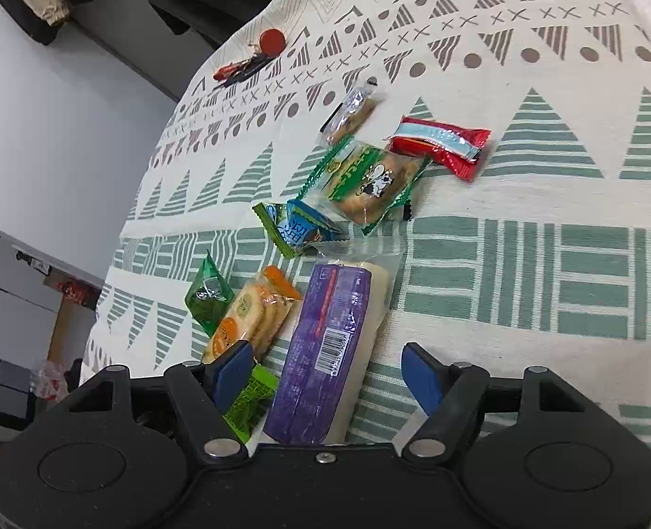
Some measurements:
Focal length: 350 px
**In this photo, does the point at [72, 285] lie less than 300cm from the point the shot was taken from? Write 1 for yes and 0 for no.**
1

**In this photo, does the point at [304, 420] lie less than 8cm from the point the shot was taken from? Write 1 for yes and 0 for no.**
0

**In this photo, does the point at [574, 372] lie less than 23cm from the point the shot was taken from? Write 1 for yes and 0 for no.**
1

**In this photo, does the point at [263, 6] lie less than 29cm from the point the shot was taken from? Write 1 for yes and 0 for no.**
0

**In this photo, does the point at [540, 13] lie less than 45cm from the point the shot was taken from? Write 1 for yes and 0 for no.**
1

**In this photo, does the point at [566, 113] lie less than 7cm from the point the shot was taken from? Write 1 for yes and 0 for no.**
0

